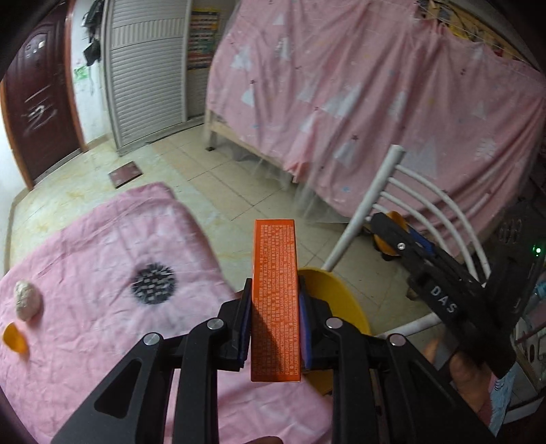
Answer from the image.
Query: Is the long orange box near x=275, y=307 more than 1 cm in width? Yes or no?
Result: Yes
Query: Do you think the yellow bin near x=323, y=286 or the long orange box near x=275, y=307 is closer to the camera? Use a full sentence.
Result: Between the yellow bin near x=323, y=286 and the long orange box near x=275, y=307, the one that comes first in depth is the long orange box.
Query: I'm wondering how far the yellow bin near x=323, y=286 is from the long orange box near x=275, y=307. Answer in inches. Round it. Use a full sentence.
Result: In the real scene, the long orange box near x=275, y=307 and the yellow bin near x=323, y=286 are separated by 13 in, point to point.
